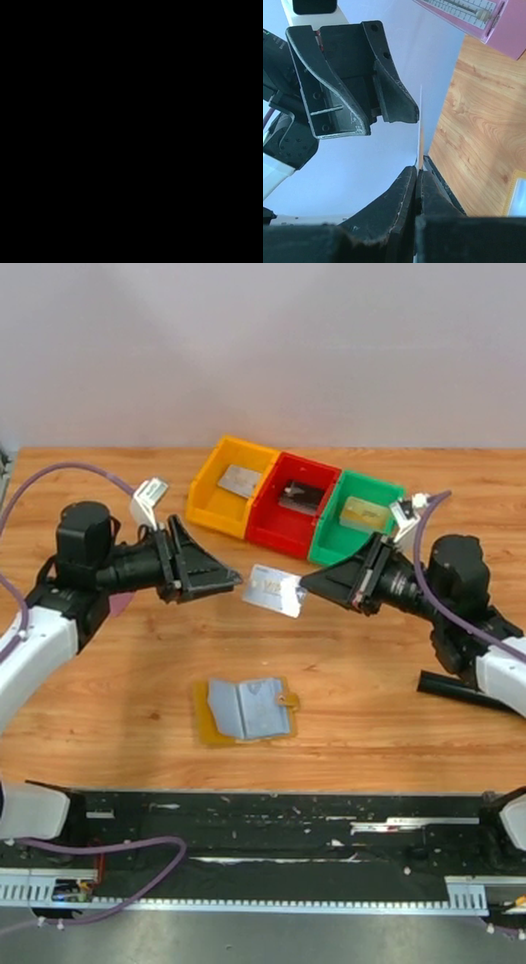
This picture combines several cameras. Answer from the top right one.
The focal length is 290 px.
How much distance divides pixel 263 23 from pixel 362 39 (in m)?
0.50

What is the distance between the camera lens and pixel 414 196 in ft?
0.34

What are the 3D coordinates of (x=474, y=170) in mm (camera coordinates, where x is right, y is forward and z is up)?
(155, 539, -76)

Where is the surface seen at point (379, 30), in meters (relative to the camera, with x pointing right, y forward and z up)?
(-0.014, 0.286, 0.098)

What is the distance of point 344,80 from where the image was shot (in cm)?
28.5

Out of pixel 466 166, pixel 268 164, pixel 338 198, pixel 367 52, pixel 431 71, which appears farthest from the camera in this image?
pixel 338 198

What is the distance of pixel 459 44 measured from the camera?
0.74 meters

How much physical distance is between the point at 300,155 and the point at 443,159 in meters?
0.38

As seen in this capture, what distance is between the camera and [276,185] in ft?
1.41

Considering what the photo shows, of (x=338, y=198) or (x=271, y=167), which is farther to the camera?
(x=338, y=198)

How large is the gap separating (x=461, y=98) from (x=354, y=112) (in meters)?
0.47

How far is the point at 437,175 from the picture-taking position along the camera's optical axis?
0.73 meters

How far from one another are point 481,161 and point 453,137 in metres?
0.14

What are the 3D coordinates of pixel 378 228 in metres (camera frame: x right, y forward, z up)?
(-0.004, 0.072, -0.025)

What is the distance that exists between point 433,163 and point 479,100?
25.0cm

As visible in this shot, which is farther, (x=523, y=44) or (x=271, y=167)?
(x=523, y=44)

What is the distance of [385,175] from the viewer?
0.88 metres

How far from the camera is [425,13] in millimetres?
712

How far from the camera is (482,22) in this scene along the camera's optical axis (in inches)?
17.01

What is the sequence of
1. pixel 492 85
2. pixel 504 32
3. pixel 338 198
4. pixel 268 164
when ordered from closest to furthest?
1. pixel 268 164
2. pixel 504 32
3. pixel 492 85
4. pixel 338 198

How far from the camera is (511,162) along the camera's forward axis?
0.43m

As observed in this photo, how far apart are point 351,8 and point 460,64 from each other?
288 millimetres

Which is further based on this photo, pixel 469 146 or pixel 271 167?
pixel 469 146
